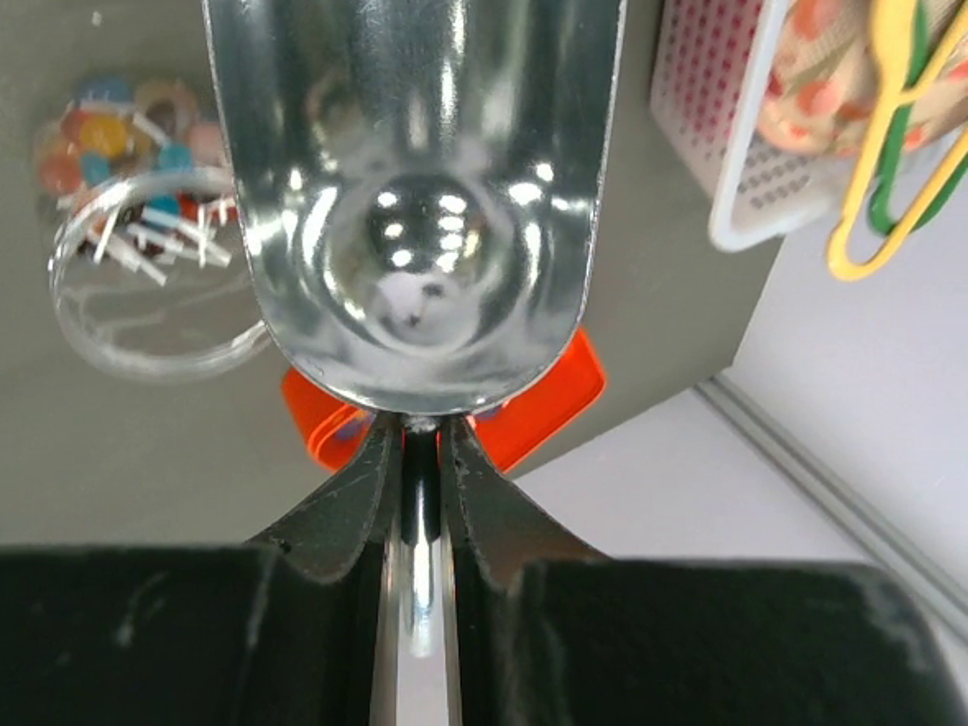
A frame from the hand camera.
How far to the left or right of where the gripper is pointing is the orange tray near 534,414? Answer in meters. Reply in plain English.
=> The left-right offset of the orange tray near 534,414 with respect to the end effector is 0.081 m to the right.
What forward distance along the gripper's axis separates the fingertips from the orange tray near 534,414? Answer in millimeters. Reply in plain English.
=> The axial distance from the jaws to the orange tray near 534,414 is 211 mm.
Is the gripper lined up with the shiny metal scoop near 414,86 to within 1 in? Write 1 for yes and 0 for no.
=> 0
